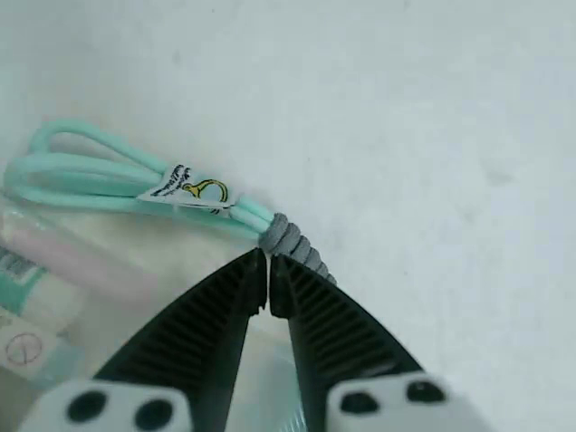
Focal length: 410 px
Query: Compute the depth of the spot at pixel (487, 32) in camera coordinates.
Result: around 21.4 cm
Query: How far is the spot at pixel (302, 171) from the spot at pixel (500, 263)?
Result: around 10.3 cm
Query: What's the depth of the spot at pixel (160, 123) in this frame?
Result: around 19.2 cm
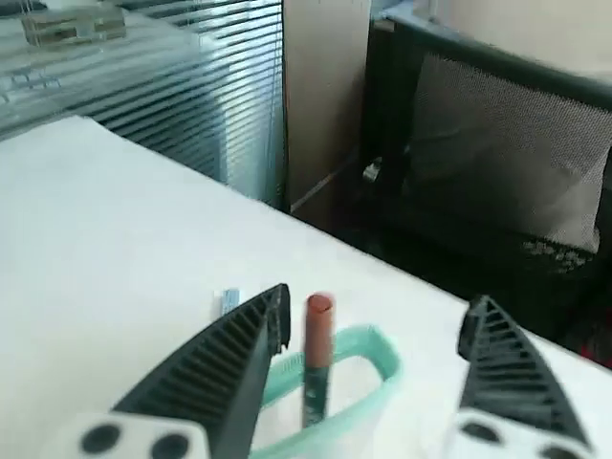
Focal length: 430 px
Query: Compute the depth of the spot at pixel (221, 206) in camera coordinates.
Result: around 56.8 cm
Query: How far is the spot at pixel (66, 41) from the spot at pixel (100, 24)?
Result: around 7.7 cm
Query: What's the depth of the spot at pixel (66, 41) in this frame?
Result: around 70.4 cm
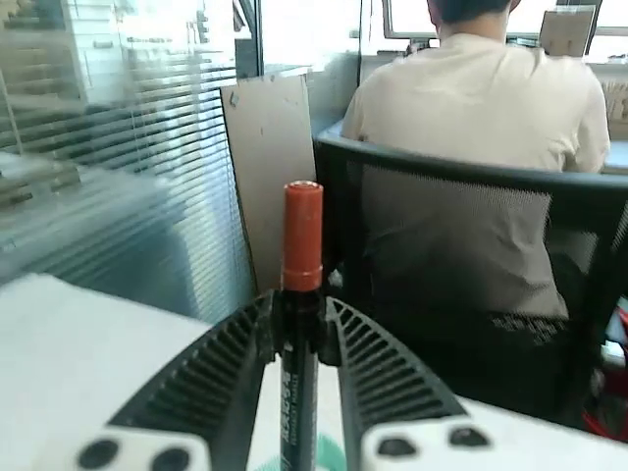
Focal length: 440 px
Query: Compute the depth of the spot at pixel (561, 410) in camera coordinates.
Result: around 71.5 cm
Query: How far is the spot at pixel (470, 350) from the spot at pixel (130, 22)?
Result: around 90.0 cm
Query: What's the depth of the spot at pixel (470, 350) in this frame?
Result: around 75.8 cm
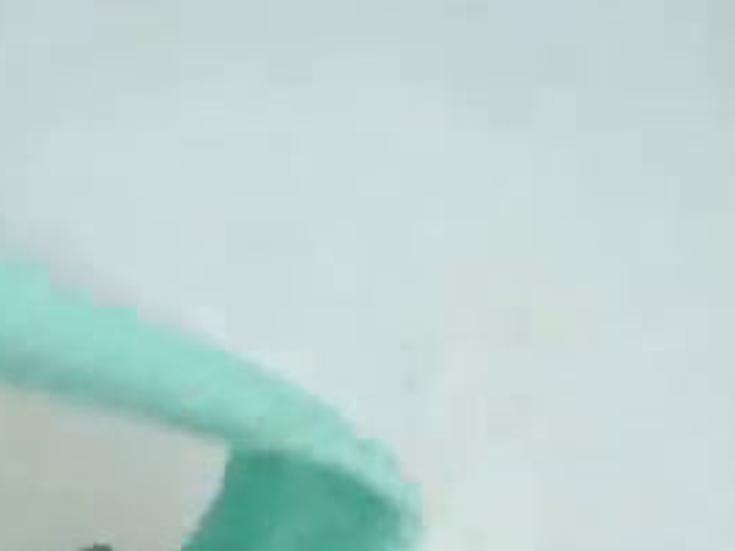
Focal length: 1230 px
Query: Compute the depth of the spot at pixel (61, 478) in camera coordinates.
Result: around 25.9 cm
Query: How far is the spot at pixel (684, 193) from the spot at pixel (585, 346)?
Result: around 5.6 cm
Query: What's the depth of the spot at pixel (527, 475) in this frame?
Result: around 26.7 cm
